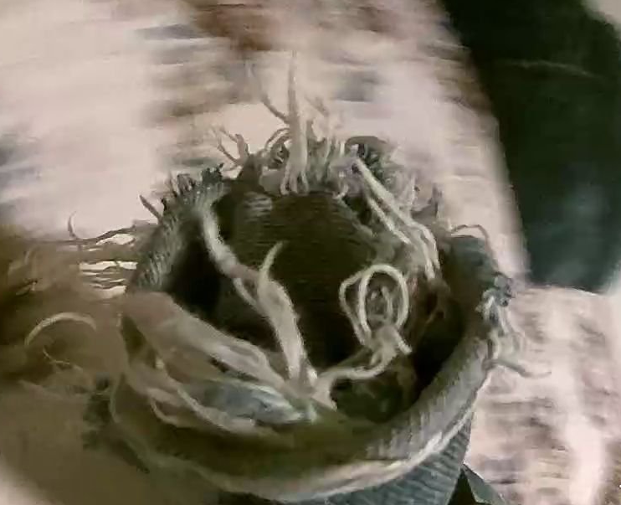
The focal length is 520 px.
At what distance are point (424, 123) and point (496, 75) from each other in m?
0.32

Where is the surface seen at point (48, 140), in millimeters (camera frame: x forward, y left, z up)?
(356, 205, 89)

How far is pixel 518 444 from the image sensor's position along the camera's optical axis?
2.520 feet

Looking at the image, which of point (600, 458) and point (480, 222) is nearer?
point (480, 222)

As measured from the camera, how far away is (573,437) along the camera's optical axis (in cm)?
96.6

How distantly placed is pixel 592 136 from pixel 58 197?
3.536ft

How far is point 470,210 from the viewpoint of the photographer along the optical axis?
2.776ft

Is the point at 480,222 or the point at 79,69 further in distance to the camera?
the point at 480,222

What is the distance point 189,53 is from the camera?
1.591 ft

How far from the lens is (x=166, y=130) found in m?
0.44

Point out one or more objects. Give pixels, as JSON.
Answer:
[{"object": "jeans", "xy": [338, 352]}]

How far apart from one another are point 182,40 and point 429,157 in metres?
0.45

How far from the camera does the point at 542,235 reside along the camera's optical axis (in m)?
0.98

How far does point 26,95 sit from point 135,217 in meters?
0.14

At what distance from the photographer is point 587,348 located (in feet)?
4.00

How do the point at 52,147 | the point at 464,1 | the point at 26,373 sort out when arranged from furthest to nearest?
the point at 464,1, the point at 52,147, the point at 26,373

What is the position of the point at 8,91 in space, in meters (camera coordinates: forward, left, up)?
(0.339, 0.238, 0.128)

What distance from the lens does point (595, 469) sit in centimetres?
103.7
